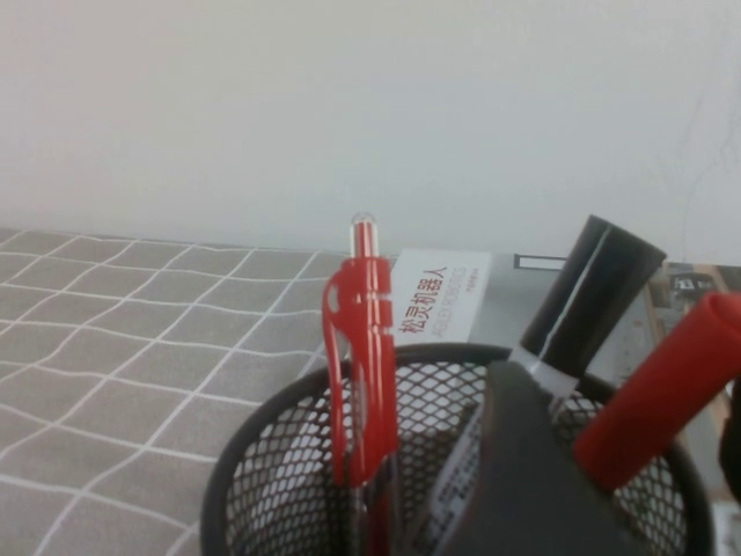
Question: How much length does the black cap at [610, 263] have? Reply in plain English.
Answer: Measured end to end, the black cap at [610, 263] is approximately 3.0 cm.

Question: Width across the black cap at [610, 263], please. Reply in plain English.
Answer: Measured across, the black cap at [610, 263] comes to 1.5 cm.

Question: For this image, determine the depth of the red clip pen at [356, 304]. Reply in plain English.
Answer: Looking through the camera, the red clip pen at [356, 304] is about 16.0 cm away.

